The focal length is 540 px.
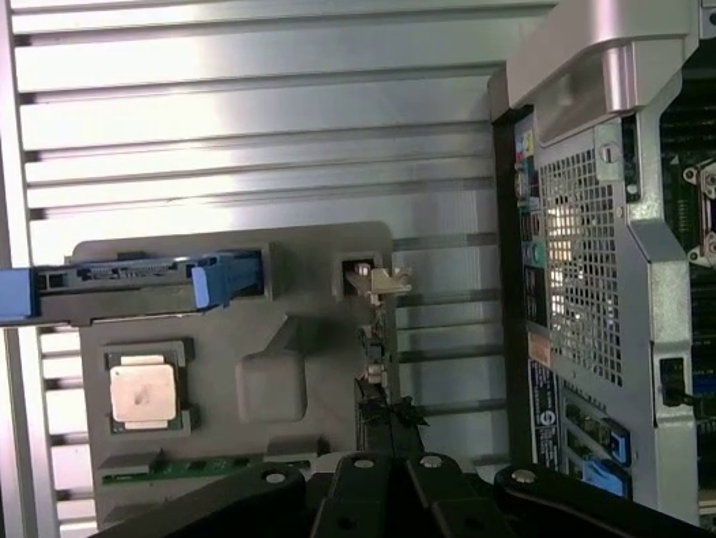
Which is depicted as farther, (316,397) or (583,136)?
(316,397)

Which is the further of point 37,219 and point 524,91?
point 37,219

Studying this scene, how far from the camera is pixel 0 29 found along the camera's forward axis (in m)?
0.368

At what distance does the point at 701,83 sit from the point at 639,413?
0.251 meters

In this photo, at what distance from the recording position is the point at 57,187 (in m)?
0.374

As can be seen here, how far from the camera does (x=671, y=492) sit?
0.217 metres

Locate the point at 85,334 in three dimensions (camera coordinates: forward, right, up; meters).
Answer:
(0.371, -0.188, -0.045)

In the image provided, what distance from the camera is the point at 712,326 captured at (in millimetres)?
364

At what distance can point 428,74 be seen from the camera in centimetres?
37.2

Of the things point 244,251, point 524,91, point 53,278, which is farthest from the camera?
point 244,251

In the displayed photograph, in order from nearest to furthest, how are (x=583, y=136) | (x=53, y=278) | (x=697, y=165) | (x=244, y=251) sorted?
(x=53, y=278)
(x=583, y=136)
(x=244, y=251)
(x=697, y=165)

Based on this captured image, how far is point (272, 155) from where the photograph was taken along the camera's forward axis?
37.5 cm

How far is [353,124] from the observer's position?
374 mm

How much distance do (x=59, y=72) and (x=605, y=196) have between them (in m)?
0.361

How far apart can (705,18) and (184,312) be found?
9.56 inches

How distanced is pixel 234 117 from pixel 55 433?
0.258 m

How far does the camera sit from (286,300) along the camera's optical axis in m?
0.374

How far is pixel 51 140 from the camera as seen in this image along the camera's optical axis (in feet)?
1.221

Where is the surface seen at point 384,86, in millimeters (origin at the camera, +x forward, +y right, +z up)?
(373, 19, 128)

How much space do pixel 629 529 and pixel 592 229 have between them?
0.196m

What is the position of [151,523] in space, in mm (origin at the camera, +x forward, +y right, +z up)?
(86, -33, -41)

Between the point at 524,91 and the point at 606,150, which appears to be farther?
the point at 524,91

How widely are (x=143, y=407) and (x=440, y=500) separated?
314 millimetres
